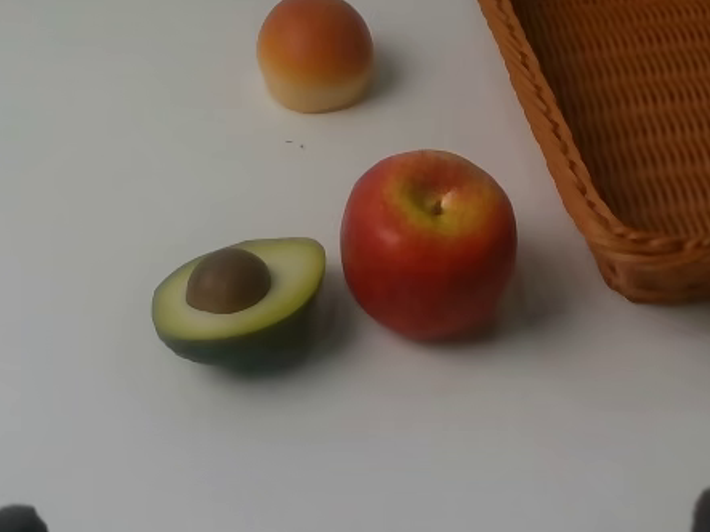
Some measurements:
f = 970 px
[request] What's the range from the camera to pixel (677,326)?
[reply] That's 47.4 centimeters.
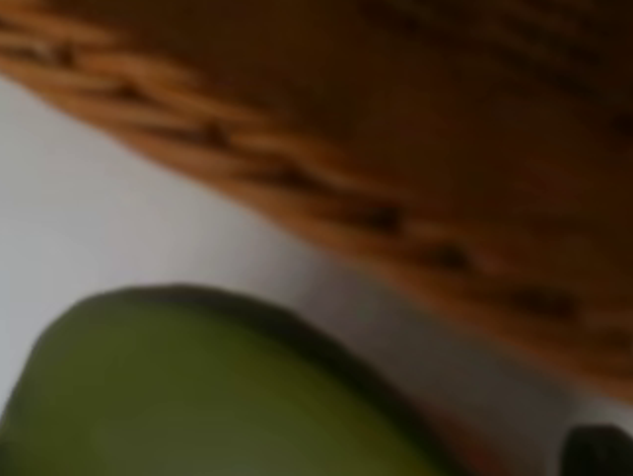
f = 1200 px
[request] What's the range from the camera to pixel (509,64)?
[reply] That's 23.2 centimeters.
